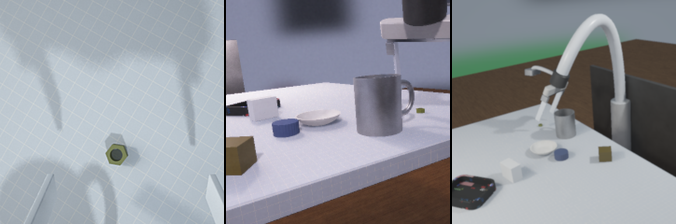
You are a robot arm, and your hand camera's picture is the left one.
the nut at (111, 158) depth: 20 cm
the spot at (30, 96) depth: 23 cm
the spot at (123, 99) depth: 21 cm
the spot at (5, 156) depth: 23 cm
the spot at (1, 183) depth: 23 cm
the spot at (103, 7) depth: 22 cm
